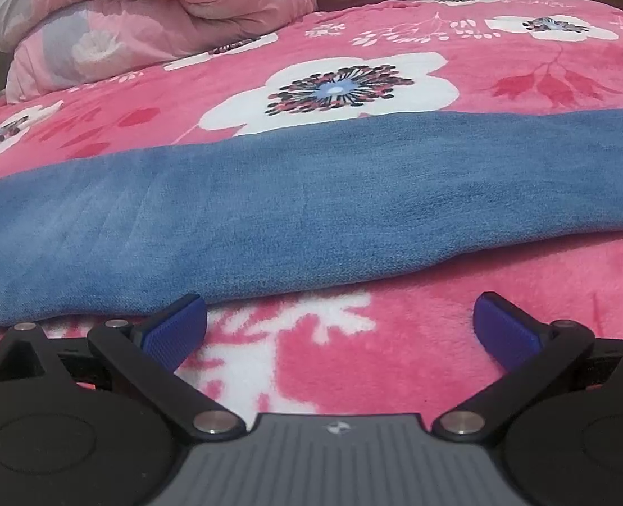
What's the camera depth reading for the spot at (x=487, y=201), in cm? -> about 17.9 centimetres
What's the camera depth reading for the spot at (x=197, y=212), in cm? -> about 22.3 centimetres
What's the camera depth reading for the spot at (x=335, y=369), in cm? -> about 13.4 centimetres
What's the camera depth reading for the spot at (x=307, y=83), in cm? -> about 41.5 centimetres
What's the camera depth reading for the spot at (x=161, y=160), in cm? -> about 27.4 centimetres
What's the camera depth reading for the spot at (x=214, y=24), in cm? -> about 68.4 centimetres
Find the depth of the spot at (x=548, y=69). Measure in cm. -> about 35.7 centimetres
